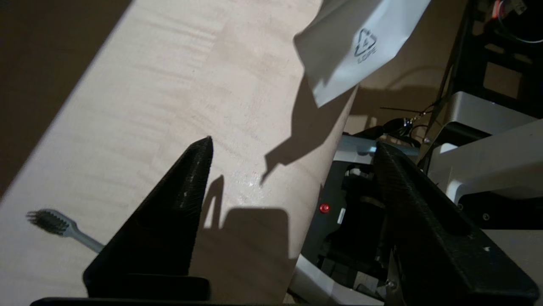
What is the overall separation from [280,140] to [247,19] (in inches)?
4.39

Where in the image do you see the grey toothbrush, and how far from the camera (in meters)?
(55,223), 0.180 meters

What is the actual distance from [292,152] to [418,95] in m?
1.140

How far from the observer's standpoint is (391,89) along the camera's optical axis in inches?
44.50

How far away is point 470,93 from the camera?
40.8 cm

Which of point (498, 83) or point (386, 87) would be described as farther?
point (386, 87)

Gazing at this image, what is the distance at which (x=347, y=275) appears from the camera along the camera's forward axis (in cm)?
72.3

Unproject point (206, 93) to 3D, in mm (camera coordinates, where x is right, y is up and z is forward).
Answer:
(-52, 51, 219)

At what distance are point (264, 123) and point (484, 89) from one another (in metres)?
0.389

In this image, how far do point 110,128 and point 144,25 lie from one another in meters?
0.092

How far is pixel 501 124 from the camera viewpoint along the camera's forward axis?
0.395 m

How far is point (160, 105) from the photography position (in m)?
0.213

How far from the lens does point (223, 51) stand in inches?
9.01

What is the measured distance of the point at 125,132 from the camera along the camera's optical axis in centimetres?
20.5

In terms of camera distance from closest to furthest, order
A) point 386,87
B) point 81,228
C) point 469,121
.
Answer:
point 81,228, point 469,121, point 386,87

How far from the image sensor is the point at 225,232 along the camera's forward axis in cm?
19.8

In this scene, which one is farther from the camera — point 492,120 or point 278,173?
point 492,120

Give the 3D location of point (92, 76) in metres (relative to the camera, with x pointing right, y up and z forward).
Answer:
(-0.139, 0.063, 0.212)
